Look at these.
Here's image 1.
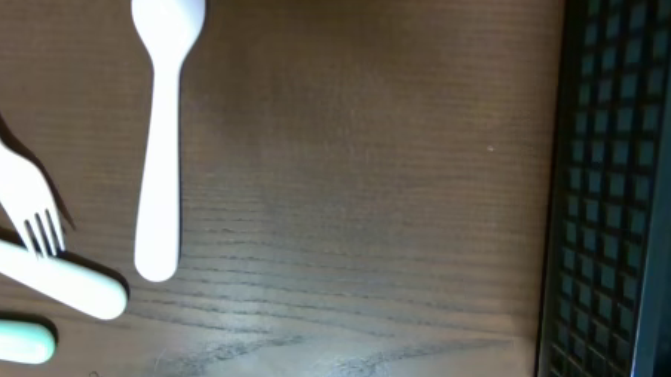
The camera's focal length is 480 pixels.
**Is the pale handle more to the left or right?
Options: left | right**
left

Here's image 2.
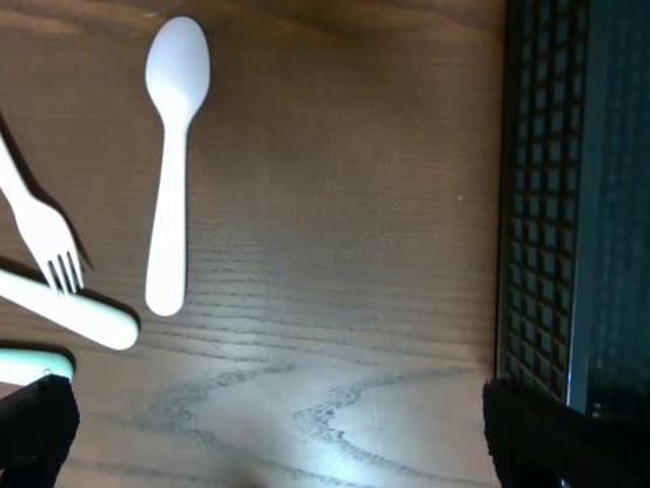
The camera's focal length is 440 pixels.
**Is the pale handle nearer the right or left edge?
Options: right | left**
left

